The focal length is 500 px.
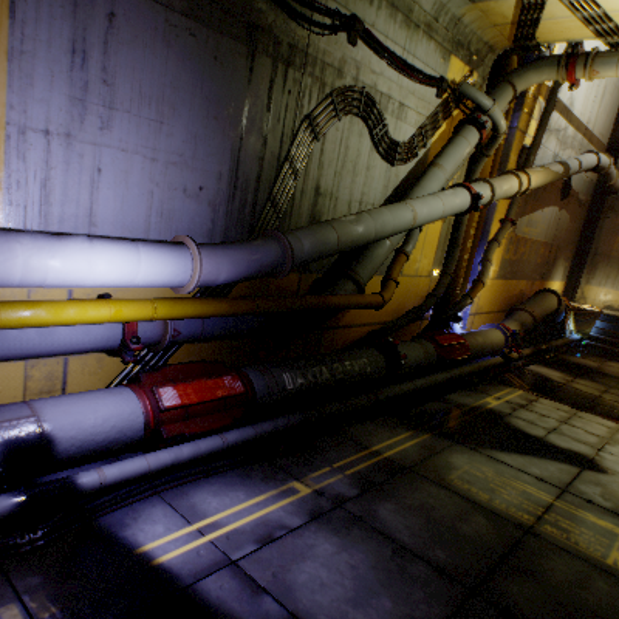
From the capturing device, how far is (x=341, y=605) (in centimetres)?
388

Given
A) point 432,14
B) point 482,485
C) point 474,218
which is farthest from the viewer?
point 474,218

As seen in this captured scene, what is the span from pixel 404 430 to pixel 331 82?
5495 millimetres

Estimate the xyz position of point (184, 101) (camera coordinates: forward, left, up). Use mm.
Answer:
(6017, 1519, 2501)

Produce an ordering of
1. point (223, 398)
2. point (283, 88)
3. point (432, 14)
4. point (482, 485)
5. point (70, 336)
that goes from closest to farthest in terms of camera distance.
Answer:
point (70, 336) < point (223, 398) < point (482, 485) < point (283, 88) < point (432, 14)

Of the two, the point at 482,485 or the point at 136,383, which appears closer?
the point at 136,383

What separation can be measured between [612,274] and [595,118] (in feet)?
20.3

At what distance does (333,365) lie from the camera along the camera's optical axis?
309 inches

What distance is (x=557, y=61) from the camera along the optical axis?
10.9 metres

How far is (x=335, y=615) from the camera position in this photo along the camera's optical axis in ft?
12.4

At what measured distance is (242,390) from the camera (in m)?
6.19

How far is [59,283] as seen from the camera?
13.9ft

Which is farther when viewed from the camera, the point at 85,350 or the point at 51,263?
the point at 85,350

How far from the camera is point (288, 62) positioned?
7.10 m

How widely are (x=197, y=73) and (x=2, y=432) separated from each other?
15.0 feet

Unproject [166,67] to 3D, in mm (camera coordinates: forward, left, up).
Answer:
(5731, 1659, 2771)

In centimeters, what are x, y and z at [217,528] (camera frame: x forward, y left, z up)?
(450, 87, -205)

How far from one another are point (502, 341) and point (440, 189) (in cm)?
542

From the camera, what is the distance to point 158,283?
500 cm

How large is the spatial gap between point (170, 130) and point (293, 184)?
2.23 metres

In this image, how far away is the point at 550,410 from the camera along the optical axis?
32.7ft

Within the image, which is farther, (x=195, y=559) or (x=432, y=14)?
(x=432, y=14)

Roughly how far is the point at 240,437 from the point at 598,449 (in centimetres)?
619
